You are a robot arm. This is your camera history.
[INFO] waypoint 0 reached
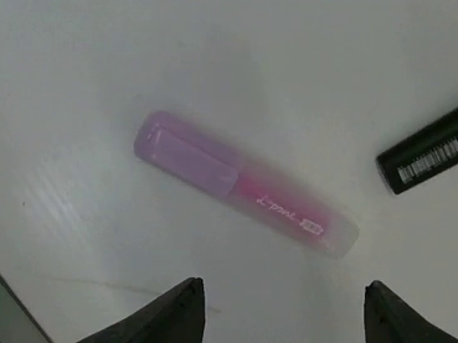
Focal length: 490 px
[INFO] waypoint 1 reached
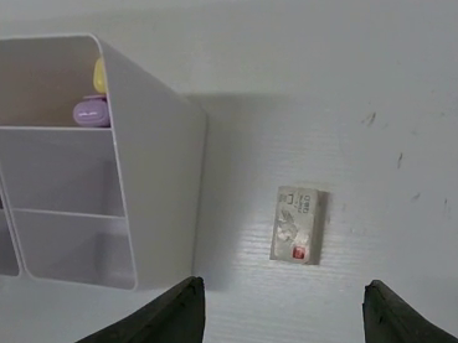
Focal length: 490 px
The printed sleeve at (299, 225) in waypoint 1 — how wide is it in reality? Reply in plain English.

I'd put it at 34 millimeters.

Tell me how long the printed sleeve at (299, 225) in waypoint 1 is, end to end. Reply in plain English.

It measures roughly 55 millimeters.

